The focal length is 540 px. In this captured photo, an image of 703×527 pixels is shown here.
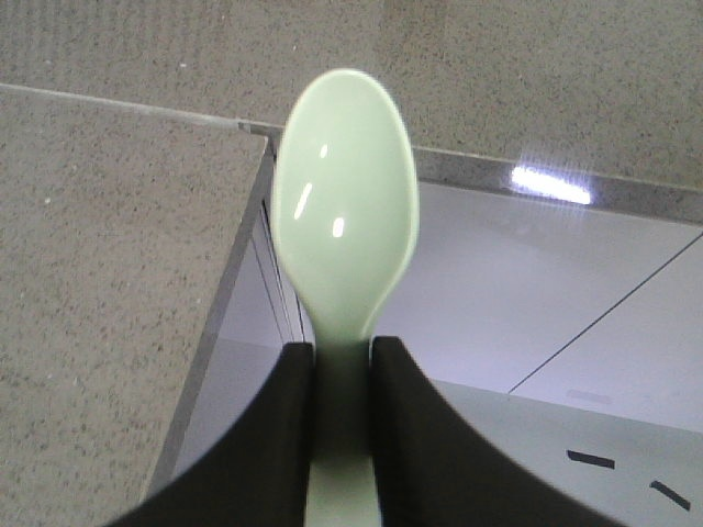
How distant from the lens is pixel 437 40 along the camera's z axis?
0.52 m

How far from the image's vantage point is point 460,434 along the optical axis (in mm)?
81

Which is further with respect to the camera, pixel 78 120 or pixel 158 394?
pixel 78 120

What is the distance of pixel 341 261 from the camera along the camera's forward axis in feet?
0.42

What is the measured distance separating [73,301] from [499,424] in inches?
39.05

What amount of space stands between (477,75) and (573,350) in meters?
0.50

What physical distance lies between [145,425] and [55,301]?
0.382 ft

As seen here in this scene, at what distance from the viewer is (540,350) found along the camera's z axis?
83.8 centimetres

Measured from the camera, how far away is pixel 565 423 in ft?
3.82

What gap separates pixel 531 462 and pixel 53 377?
3.387ft

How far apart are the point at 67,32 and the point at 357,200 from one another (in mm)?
517

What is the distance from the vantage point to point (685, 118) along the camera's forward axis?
18.40 inches

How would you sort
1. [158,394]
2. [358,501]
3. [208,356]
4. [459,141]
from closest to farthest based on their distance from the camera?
[358,501], [158,394], [208,356], [459,141]

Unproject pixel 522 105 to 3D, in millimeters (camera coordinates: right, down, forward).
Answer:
(160, -117, 476)

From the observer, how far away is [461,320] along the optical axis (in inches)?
30.99

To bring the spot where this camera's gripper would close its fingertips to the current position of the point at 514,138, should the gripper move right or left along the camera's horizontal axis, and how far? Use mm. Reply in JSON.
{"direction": "right", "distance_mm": 148}

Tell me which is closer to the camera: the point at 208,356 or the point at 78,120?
the point at 208,356

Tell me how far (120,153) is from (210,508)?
0.44 metres

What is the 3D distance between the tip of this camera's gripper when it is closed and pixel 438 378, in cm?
102.1

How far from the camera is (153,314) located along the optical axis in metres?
0.39

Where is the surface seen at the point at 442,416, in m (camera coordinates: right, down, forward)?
(0.016, 0.028, 0.085)

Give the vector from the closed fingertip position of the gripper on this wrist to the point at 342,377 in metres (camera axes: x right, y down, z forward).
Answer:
(0.001, -0.001, -0.004)

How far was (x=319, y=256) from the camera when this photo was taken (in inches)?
5.05

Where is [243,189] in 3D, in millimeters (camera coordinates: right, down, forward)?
(-76, -41, 438)

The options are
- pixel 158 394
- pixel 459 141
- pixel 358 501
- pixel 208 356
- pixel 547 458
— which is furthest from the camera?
pixel 547 458

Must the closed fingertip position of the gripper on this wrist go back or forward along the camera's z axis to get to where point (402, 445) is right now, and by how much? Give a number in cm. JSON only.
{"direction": "back", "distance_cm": 4.0}

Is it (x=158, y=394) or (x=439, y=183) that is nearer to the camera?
(x=158, y=394)
